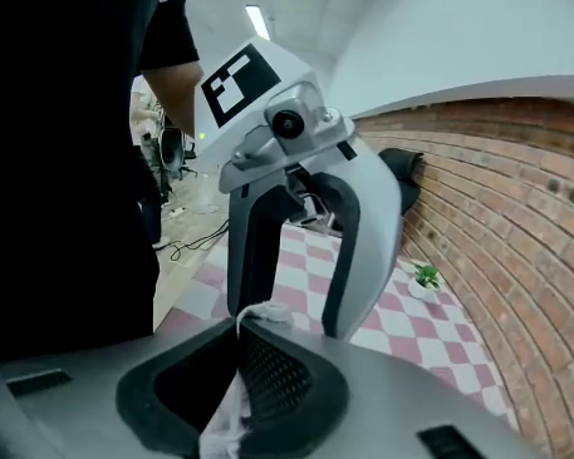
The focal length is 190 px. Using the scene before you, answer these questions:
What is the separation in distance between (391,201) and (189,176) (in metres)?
3.75

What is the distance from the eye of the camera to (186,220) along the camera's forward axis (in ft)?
6.18

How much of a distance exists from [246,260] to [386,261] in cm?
8.5

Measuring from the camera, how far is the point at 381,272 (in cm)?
10.4

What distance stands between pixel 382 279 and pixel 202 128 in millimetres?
153

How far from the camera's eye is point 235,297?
0.12 metres

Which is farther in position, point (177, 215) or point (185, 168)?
point (185, 168)

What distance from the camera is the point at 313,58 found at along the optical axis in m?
3.40

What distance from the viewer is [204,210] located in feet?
7.21

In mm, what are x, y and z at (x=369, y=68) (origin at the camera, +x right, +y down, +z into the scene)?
(869, -1502, 1467)

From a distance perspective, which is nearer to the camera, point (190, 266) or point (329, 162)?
point (329, 162)

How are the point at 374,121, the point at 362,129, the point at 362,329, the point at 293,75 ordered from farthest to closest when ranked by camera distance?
the point at 362,129 > the point at 374,121 > the point at 362,329 > the point at 293,75

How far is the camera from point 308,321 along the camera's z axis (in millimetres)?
342

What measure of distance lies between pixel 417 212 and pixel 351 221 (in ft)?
3.32

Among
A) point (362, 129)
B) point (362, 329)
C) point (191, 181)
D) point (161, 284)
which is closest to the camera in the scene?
point (362, 329)

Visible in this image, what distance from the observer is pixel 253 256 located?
0.416 ft

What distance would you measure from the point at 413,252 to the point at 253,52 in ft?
3.32

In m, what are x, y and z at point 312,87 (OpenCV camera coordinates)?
(0.021, -0.094, 0.110)

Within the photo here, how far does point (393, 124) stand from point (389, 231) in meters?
1.59

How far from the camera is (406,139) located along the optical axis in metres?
1.09

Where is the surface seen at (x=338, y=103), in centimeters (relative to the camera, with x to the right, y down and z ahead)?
(88.5, -195.6, 269.4)

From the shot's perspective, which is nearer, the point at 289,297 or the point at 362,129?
the point at 289,297

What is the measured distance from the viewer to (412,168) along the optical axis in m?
0.87
